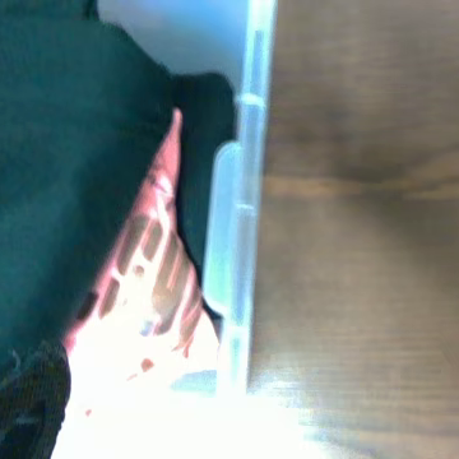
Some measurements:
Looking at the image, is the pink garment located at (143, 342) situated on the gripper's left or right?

left

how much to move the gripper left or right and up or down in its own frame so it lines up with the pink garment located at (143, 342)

left by 71 millimeters, then down by 76 millimeters

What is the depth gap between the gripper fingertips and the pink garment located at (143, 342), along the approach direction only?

103 millimeters

